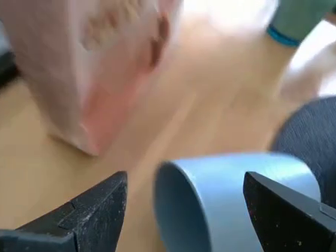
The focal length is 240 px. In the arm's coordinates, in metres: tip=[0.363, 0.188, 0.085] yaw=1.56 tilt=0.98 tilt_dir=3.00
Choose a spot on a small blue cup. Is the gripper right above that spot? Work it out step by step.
Small blue cup: at (235, 197)
Going straight down, the gripper lands at: (153, 232)
Gap right in the picture: about 0.035 m
Gap up in the picture: about 0.002 m
Picture right, in the arm's axes = (cos(yaw), sin(yaw)) = (cos(1.56), sin(1.56)) = (0.011, 1.000)
Picture up, in the arm's axes = (-sin(yaw), cos(yaw)) = (-1.000, 0.011)
Move = gap right * picture right + gap up * picture up = 0.035 * (0.011, 1.000) + 0.002 * (-1.000, 0.011) = (-0.002, 0.035) m
Goal = tip + move = (0.363, 0.188) + (-0.002, 0.035) = (0.361, 0.223) m
Distance to move = sqrt((-0.002)^2 + 0.035^2) = 0.035 m
Lined up (within 0.02 m)? 0.035 >= 0.02, so no
